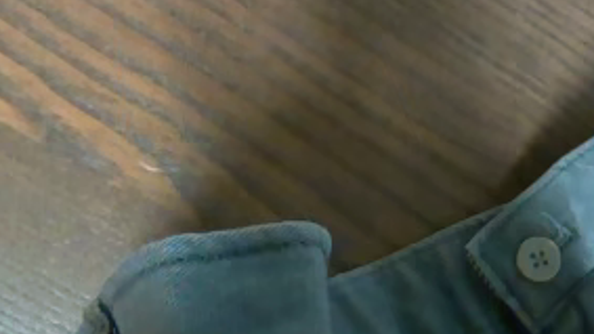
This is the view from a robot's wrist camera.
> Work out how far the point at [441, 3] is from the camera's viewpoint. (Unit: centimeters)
Around 26.3 centimeters.
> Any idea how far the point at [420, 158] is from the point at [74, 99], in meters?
Around 0.123 meters.
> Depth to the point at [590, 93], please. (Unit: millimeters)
Around 270 millimeters.
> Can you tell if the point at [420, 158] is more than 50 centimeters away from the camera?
No.
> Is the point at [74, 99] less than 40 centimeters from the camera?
Yes.
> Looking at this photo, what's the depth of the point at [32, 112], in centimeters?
Around 22.6 centimeters.
